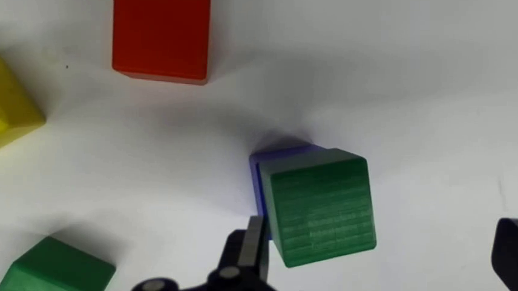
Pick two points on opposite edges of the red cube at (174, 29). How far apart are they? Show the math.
Actual size ~ 5.0 cm
Endpoints: (113, 27), (209, 31)
Apparent size = sqrt((209 - 113)**2 + (31 - 27)**2) = 96 px
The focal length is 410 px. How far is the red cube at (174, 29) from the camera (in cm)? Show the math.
Depth = focal length * actual size / apparent size = 410 * 5.0 / 96 = 21.4 cm
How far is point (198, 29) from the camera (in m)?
0.23
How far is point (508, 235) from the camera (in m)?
0.15
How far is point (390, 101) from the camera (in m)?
0.31
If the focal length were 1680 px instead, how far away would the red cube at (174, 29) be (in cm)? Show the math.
Depth = focal length * actual size / apparent size = 1680 * 5.0 / 96 = 87.5 cm
